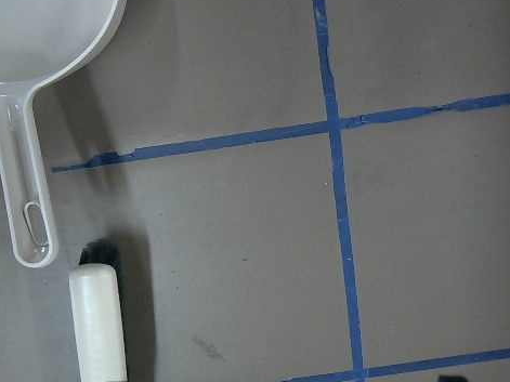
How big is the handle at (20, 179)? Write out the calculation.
Physical size ≈ 13.1 cm
Opposite edges: (6, 95), (36, 266)
Size in the image = √((36 - 6)² + (266 - 95)²) = 174 px
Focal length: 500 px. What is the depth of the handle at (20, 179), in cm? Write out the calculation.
Distance = focal length × physical size / size in the image = 500 × 13.1 / 174 = 37.6 cm
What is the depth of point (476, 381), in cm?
48.8
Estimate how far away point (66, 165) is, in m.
0.443
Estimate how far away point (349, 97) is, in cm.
43.3
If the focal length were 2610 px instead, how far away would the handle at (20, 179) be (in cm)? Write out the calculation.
Distance = focal length × physical size / size in the image = 2610 × 13.1 / 174 = 196.5 cm
